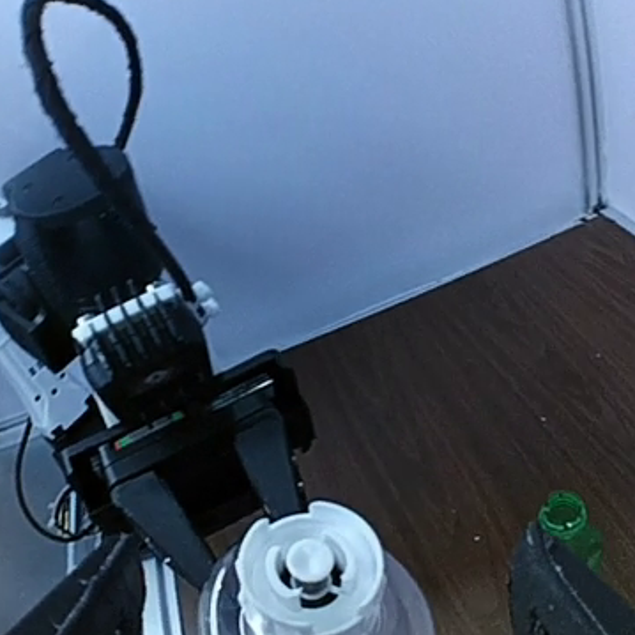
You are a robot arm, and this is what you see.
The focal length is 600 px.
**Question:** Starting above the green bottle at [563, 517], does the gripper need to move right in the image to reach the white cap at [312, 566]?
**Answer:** no

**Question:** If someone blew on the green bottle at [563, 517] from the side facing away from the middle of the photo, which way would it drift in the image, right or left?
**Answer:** left

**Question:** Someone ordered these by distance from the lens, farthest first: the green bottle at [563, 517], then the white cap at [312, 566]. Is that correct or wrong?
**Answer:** correct

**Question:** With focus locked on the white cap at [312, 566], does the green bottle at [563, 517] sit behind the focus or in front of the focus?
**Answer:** behind the focus

